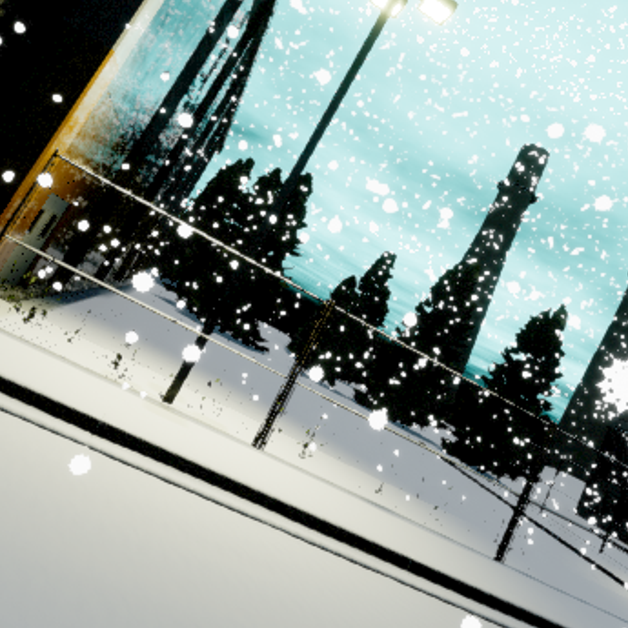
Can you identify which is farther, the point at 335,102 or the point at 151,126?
the point at 151,126

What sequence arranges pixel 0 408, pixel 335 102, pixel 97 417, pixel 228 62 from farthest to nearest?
1. pixel 228 62
2. pixel 335 102
3. pixel 97 417
4. pixel 0 408

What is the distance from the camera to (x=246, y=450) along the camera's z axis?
1066 cm

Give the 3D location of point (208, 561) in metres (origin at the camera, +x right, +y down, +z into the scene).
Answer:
(-1.03, 2.44, 6.37)

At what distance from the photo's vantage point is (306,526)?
8.87 meters

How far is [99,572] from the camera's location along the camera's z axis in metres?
5.17

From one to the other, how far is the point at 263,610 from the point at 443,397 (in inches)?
1603

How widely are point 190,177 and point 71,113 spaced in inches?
1591

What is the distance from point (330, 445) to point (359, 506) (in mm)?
6574

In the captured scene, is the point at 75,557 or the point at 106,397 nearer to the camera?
the point at 75,557

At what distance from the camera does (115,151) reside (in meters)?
17.3

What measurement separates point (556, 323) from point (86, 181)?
33.9m

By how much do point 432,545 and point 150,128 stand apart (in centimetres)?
1557

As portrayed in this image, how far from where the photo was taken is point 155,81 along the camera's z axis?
16.8 m

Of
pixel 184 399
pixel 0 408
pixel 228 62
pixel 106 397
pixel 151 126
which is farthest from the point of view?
pixel 228 62

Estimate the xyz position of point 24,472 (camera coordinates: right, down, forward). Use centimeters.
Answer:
(-282, 149, 623)

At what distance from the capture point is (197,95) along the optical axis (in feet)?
88.1

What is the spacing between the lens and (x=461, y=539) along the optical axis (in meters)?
12.7

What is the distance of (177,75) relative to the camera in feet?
63.7

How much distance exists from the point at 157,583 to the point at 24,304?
10769 millimetres

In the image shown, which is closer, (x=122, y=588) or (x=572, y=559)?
(x=122, y=588)

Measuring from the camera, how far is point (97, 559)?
534 cm

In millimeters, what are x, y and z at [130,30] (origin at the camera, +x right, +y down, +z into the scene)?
(-3223, -5055, 9991)
